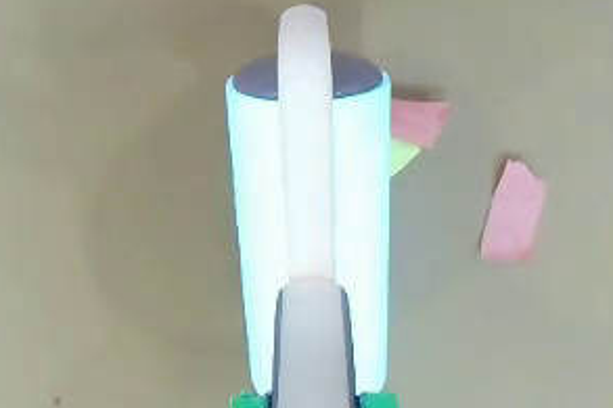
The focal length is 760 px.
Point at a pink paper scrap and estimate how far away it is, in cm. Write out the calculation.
Pixel: (515, 212)
Edges: (502, 260), (526, 164)
Apparent span = √((526 − 502)² + (260 − 164)²) = 99 px
Physical span ≈ 3.6 cm
Depth = focal length × physical span / apparent span = 760 × 3.6 / 99 = 27.6 cm
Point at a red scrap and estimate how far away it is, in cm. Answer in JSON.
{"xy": [417, 120], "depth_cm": 24.5}
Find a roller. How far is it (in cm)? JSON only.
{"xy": [308, 206], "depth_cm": 16.4}
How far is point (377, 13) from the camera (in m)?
0.229
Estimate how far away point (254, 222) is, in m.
0.183
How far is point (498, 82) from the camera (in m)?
0.244
